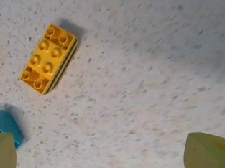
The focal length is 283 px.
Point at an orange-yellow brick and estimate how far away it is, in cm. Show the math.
Position in the image: (49, 59)
Edge pixels: (34, 88), (66, 31)
Apparent span = sqrt((66 - 34)^2 + (88 - 31)^2) = 65 px
Real span: about 6.2 cm
Distance from the camera = focal length * real span / apparent span = 283 * 6.2 / 65 = 27.0 cm
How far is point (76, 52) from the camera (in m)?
0.280
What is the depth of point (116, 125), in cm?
25.2
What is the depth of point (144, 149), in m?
0.240
